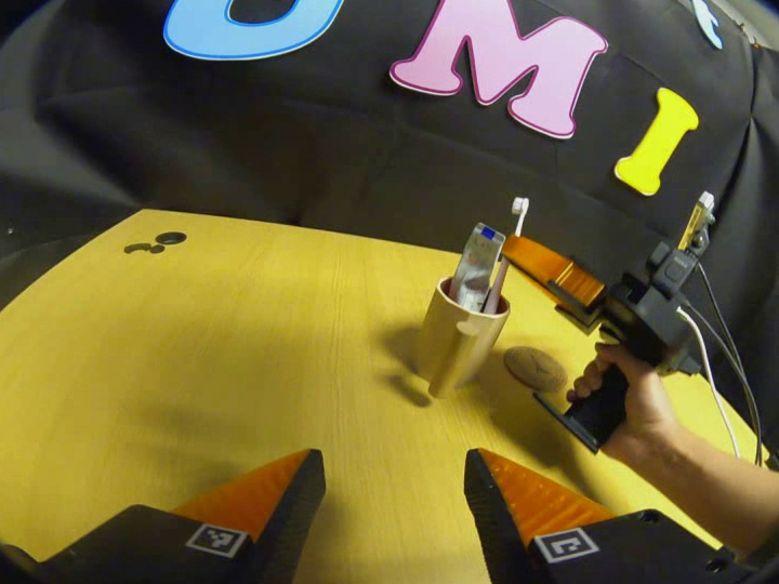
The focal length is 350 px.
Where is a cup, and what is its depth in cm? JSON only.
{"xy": [458, 336], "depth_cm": 27.6}
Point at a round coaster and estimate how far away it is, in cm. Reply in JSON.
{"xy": [535, 367], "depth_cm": 41.7}
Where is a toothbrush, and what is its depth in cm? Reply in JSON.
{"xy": [491, 299], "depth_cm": 33.5}
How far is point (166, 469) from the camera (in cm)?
18.3
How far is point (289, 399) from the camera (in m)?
0.286
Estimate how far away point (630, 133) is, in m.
0.506
